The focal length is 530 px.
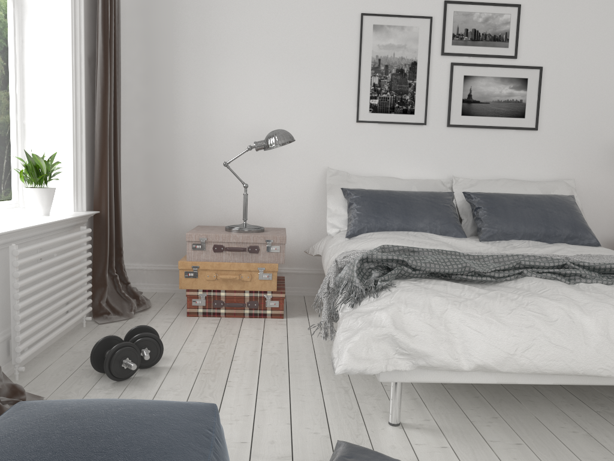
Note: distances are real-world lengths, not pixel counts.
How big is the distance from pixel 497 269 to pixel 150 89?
289cm

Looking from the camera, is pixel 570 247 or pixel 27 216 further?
pixel 570 247

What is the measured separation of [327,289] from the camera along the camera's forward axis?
265cm

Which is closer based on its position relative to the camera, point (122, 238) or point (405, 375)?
point (405, 375)

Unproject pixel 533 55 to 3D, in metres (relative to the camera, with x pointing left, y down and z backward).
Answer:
(-1.76, -1.35, -4.12)

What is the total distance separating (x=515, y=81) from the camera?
4.13 metres

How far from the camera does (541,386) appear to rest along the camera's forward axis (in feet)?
8.24

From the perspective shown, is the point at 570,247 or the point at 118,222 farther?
the point at 118,222

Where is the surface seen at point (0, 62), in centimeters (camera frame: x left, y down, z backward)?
(172, -94, -297)

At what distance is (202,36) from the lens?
398cm

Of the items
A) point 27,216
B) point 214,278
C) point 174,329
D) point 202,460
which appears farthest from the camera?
point 214,278

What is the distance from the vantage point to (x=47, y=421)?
1139 mm

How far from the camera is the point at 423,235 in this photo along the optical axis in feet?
11.3

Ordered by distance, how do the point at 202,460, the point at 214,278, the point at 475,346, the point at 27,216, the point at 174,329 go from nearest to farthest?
the point at 202,460, the point at 475,346, the point at 27,216, the point at 174,329, the point at 214,278

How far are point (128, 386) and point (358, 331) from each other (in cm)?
113

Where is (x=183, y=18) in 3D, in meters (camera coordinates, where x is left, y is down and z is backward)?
(0.92, -1.57, -3.96)

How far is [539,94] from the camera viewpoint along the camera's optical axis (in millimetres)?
4139

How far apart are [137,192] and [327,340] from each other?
1.96 meters

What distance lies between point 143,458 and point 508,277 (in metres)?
1.81

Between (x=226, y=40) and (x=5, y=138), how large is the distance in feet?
5.64

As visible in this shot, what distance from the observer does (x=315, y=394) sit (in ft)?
7.65

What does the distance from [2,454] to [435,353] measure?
133 cm

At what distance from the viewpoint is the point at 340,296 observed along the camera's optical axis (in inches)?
95.9
